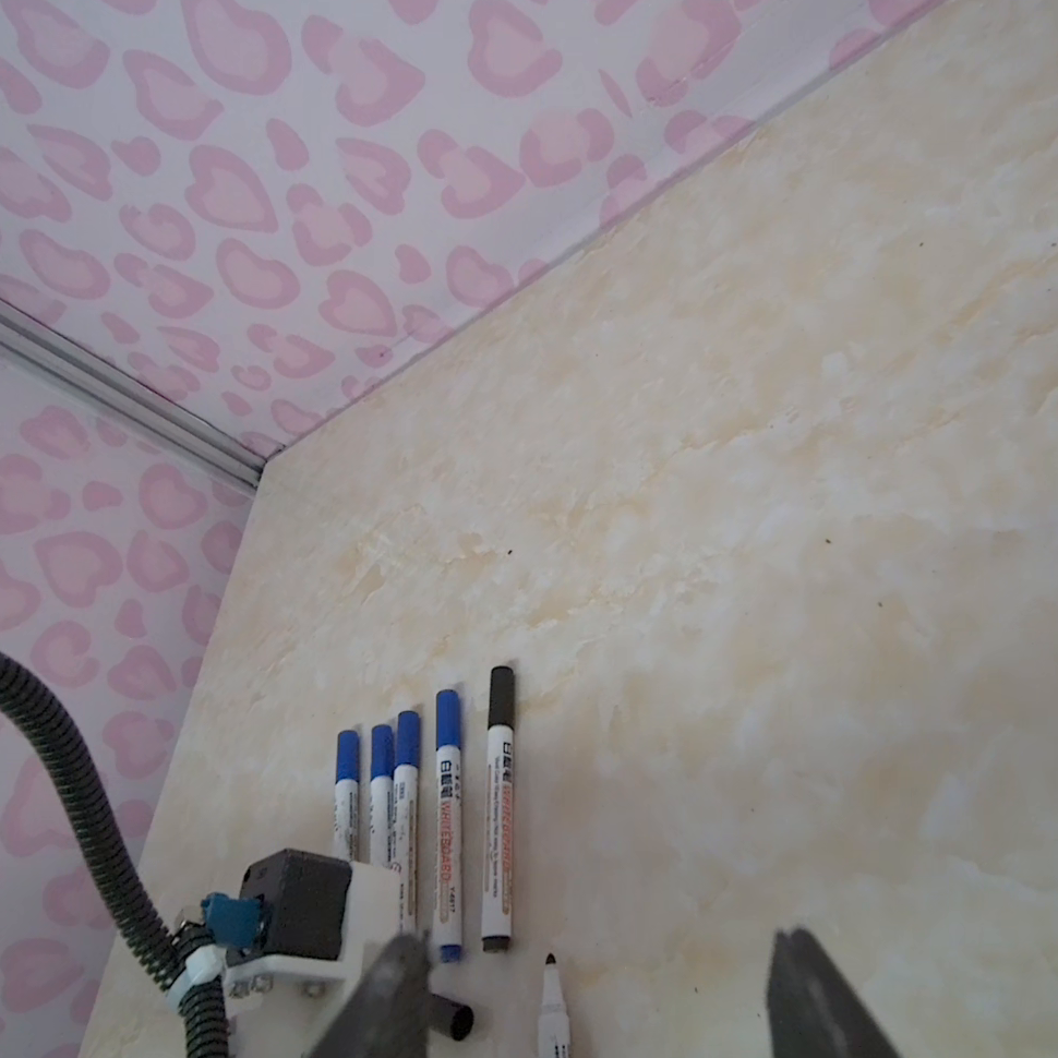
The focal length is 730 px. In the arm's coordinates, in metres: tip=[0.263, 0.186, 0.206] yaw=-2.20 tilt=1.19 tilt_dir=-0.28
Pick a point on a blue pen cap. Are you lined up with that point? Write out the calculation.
Blue pen cap: at (377, 736)
Spot straight below the gripper: (1004, 1035)
Offset right in the picture ≈ -0.320 m
Offset up in the picture ≈ 0.162 m
Picture right, in the arm's axes = (cos(yaw), sin(yaw)) = (cos(-2.20), sin(-2.20)) = (-0.589, -0.808)
Picture up, in the arm's axes = (-sin(yaw), cos(yaw)) = (0.808, -0.589)
Move = offset right × picture right + offset up × picture up = -0.320 × (-0.589, -0.808) + 0.162 × (0.808, -0.589) = (0.319, 0.163) m
Goal = tip + move = (0.263, 0.186) + (0.319, 0.163) = (0.582, 0.349) m
Length of the move = √(0.319² + 0.163²) = 0.358 m
Lined up (within 0.02 m)? 0.358 ≥ 0.02, so no
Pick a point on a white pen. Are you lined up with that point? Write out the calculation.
White pen: at (552, 1023)
Spot straight below the gripper: (1004, 1035)
Offset right in the picture ≈ -0.171 m
Offset up in the picture ≈ 0.009 m
Picture right, in the arm's axes = (cos(yaw), sin(yaw)) = (cos(-2.20), sin(-2.20)) = (-0.589, -0.808)
Picture up, in the arm's axes = (-sin(yaw), cos(yaw)) = (0.808, -0.589)
Move = offset right × picture right + offset up × picture up = -0.171 × (-0.589, -0.808) + 0.009 × (0.808, -0.589) = (0.108, 0.133) m
Goal = tip + move = (0.263, 0.186) + (0.108, 0.133) = (0.371, 0.319) m
Length of the move = √(0.108² + 0.133²) = 0.171 m
Lined up (within 0.02 m)? 0.171 ≥ 0.02, so no
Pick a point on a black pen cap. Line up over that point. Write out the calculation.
Black pen cap: at (502, 673)
Spot straight below the gripper: (1004, 1035)
Offset right in the picture ≈ -0.215 m
Offset up in the picture ≈ 0.173 m
Picture right, in the arm's axes = (cos(yaw), sin(yaw)) = (cos(-2.20), sin(-2.20)) = (-0.589, -0.808)
Picture up, in the arm's axes = (-sin(yaw), cos(yaw)) = (0.808, -0.589)
Move = offset right × picture right + offset up × picture up = -0.215 × (-0.589, -0.808) + 0.173 × (0.808, -0.589) = (0.266, 0.072) m
Goal = tip + move = (0.263, 0.186) + (0.266, 0.072) = (0.529, 0.258) m
Length of the move = √(0.266² + 0.072²) = 0.276 m
Lined up before moving (within 0.02 m)? 0.276 ≥ 0.02, so no
